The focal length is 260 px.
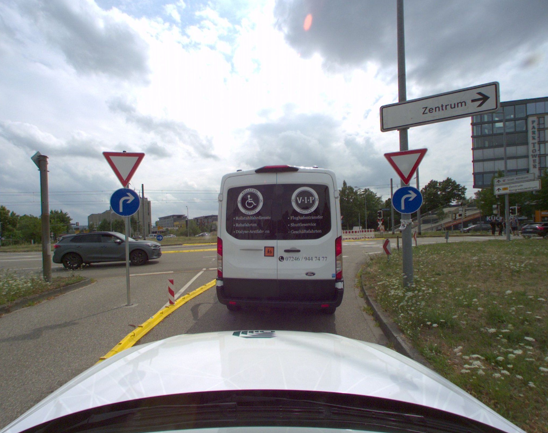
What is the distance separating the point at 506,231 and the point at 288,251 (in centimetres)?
3629

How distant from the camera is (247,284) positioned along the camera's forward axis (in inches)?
158

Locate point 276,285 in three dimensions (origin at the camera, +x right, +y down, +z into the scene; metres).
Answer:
(0.02, 1.01, 3.84)

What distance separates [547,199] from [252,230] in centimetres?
6948

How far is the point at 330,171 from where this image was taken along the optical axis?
4.13m

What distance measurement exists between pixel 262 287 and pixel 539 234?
98.4 feet

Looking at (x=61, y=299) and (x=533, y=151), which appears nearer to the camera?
(x=61, y=299)

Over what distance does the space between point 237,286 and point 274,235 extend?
3.20 ft

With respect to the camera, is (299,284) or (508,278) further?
(508,278)

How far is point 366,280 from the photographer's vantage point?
22.5 feet

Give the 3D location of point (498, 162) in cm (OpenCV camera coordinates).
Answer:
(5139, -1203, 6628)

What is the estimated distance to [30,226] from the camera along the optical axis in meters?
70.9

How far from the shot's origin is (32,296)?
5.37m

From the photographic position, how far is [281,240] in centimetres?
398

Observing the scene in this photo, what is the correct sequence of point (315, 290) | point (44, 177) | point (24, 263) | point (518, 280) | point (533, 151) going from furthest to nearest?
1. point (533, 151)
2. point (24, 263)
3. point (44, 177)
4. point (518, 280)
5. point (315, 290)

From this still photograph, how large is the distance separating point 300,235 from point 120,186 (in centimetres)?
424

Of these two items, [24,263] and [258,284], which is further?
[24,263]

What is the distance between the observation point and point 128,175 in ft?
17.3

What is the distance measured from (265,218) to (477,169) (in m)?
79.2

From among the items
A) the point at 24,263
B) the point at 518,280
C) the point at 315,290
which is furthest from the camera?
the point at 24,263

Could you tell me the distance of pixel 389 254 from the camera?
940cm

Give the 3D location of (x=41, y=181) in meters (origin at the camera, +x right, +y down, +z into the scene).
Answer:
(-6.75, -1.02, 7.00)

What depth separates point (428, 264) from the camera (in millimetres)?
9066
